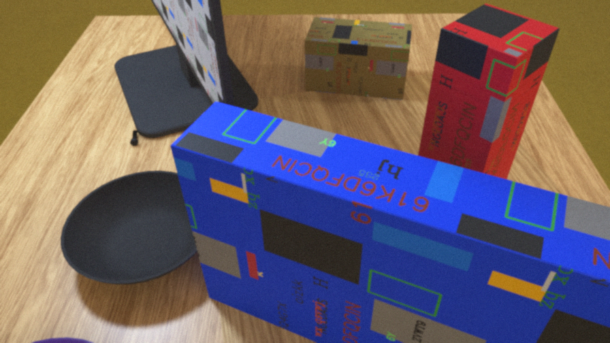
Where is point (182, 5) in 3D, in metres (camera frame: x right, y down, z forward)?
(-0.131, -0.177, 0.534)

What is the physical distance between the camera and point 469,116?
43.8 cm

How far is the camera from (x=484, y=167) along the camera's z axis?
1.489 feet

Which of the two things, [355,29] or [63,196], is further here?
[355,29]

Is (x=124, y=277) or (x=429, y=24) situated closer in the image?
(x=124, y=277)

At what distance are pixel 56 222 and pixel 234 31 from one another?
1.522ft

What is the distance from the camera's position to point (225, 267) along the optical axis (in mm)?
421

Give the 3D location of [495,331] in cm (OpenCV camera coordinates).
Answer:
(12.2, 10.3, 32.2)

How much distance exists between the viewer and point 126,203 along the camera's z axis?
54.6 cm

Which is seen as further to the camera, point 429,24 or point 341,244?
point 429,24

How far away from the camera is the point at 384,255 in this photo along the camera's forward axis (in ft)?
1.055

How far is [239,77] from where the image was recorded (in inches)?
29.12

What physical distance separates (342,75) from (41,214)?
0.414 meters

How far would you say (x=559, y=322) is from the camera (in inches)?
11.49

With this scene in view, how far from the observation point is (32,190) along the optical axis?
1.919 feet

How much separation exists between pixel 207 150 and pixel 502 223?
19.3 cm

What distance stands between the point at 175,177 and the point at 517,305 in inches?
14.68
